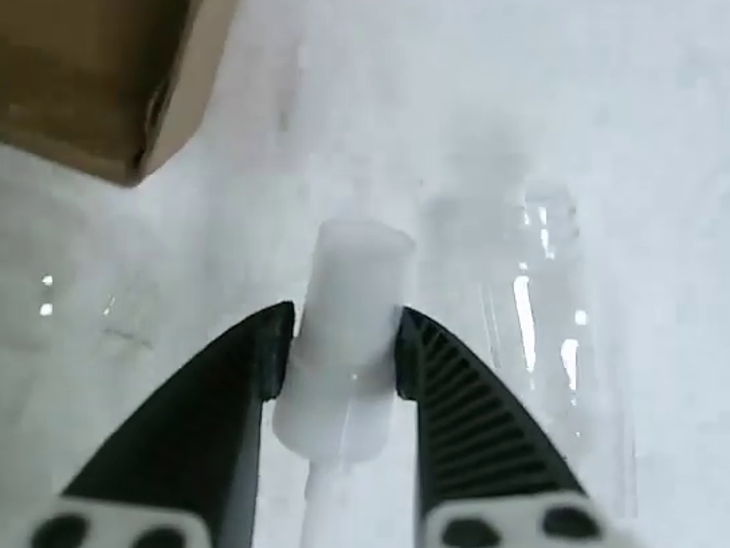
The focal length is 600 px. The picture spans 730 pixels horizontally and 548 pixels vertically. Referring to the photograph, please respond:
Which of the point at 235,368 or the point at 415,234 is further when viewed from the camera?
the point at 415,234

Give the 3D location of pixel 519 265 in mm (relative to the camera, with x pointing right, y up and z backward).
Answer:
(44, 3, -172)

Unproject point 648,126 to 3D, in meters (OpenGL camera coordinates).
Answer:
(0.073, 0.038, -0.156)

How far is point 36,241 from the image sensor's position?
0.172 m

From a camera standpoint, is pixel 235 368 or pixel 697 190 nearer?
pixel 235 368

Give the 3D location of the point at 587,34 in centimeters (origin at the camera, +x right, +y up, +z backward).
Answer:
(5.4, 5.8, -14.6)

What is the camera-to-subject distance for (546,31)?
0.480 feet

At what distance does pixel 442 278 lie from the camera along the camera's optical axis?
0.573ft

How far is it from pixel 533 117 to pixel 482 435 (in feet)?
0.295

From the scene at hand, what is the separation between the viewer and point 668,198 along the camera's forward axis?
16.3 cm

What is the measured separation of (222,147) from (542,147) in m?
0.085

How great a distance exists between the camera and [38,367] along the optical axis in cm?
18.9

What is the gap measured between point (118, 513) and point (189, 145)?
10.5 centimetres

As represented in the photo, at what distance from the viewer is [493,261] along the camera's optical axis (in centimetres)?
17.2

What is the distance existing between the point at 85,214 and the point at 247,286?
0.160ft

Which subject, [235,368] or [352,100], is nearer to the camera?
[235,368]

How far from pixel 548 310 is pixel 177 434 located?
11.8 cm

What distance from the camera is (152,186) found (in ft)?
0.542

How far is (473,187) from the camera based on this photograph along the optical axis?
0.163m

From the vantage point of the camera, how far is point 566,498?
0.084 m

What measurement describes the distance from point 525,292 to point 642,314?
3.5 cm
